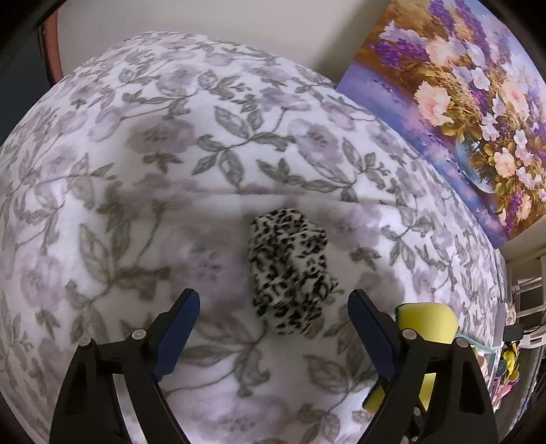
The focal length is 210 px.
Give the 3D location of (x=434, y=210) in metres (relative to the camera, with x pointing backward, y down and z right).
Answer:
(-0.246, -0.037, 0.246)

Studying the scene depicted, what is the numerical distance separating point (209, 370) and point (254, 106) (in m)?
0.259

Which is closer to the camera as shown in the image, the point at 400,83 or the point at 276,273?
the point at 276,273

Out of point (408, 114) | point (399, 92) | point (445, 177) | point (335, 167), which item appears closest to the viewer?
point (335, 167)

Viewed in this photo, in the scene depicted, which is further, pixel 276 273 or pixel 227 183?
pixel 227 183

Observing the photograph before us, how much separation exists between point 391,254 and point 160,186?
226mm

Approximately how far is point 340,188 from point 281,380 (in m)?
0.180

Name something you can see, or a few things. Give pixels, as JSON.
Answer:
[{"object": "box", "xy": [491, 362]}, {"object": "sponge", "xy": [426, 323]}]

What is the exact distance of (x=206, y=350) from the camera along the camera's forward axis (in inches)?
4.82

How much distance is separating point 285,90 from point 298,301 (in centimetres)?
26.5

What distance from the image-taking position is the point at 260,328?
137 millimetres

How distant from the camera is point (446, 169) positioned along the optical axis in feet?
0.933

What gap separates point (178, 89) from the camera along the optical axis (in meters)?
0.192

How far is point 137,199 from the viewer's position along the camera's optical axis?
5.20 inches

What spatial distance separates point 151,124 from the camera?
0.548 ft

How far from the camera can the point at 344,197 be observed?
0.645 feet

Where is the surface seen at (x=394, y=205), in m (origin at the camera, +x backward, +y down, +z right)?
(-0.215, -0.034, 0.144)

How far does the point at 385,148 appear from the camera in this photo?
253 millimetres
